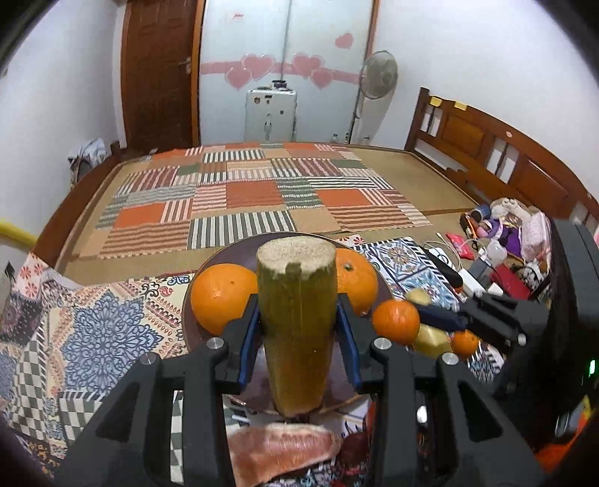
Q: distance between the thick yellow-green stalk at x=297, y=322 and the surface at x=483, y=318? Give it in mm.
Best guess: 140 mm.
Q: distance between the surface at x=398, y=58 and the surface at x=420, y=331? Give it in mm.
Best guess: 2063 mm.
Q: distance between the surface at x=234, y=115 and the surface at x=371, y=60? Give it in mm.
Best guess: 1205 mm.
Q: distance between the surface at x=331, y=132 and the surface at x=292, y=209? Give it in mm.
Best guess: 1693 mm.
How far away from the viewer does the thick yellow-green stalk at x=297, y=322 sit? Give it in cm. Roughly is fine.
9 cm or so.
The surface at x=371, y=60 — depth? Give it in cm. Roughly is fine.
The surface at x=371, y=60 sits about 120 cm away.
